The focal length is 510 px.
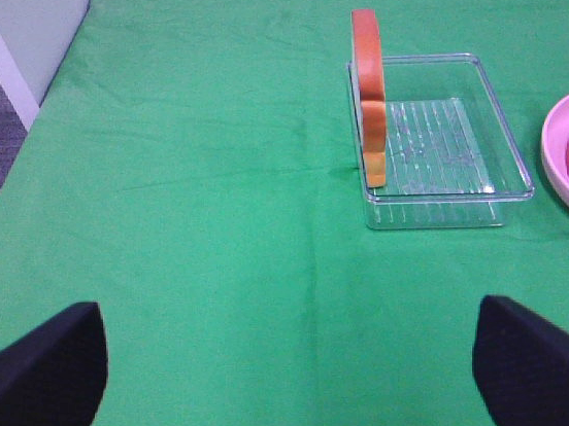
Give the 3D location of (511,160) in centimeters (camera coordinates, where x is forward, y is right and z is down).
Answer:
(43.2, 19.3, -4.5)

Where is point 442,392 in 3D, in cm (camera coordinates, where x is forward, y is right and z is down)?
(35.6, 10.9, 12.4)

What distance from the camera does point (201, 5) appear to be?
0.694 m

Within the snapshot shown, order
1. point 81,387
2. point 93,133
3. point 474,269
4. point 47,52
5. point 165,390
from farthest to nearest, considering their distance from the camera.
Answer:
point 47,52 > point 93,133 > point 474,269 > point 165,390 > point 81,387

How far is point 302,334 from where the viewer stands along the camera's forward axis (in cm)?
38.7

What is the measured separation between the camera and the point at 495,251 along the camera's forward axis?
1.392ft

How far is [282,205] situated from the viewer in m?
0.466

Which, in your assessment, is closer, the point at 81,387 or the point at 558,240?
the point at 81,387

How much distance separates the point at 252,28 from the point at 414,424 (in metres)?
0.509

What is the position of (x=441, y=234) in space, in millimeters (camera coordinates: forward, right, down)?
(438, 135, 18)

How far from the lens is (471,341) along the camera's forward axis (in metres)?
0.377

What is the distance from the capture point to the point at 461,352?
0.373 m

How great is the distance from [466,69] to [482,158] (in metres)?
0.100

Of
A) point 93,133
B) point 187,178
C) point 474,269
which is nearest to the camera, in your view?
point 474,269

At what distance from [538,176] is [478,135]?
0.068m

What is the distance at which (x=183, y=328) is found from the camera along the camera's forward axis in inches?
15.52

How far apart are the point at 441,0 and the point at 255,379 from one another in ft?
1.837

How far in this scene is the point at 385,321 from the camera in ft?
1.280

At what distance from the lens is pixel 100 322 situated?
0.118 metres

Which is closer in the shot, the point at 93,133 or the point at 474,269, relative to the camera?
the point at 474,269

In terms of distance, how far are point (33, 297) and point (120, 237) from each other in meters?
0.082

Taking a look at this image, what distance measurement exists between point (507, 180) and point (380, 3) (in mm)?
352

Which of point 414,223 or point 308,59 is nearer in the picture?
point 414,223
